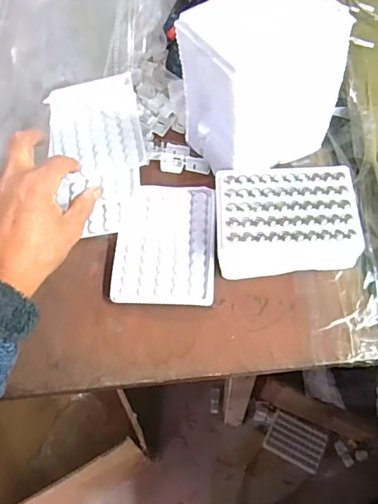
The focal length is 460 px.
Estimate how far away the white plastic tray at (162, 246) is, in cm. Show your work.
Edges: (161, 186), (161, 304)
Real size ≈ 11.7 cm
Size in pixels = 304 − 186 = 118 px
Distance = focal length × real size / size in pixels = 460 × 11.7 / 118 = 45.6 cm
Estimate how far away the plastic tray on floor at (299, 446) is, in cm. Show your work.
Edges: (268, 428), (323, 456)
Real size ≈ 13.6 cm
Size in pixels = √((323 − 268)² + (456 − 428)²) = 62 px
Distance = focal length × real size / size in pixels = 460 × 13.6 / 62 = 100.9 cm
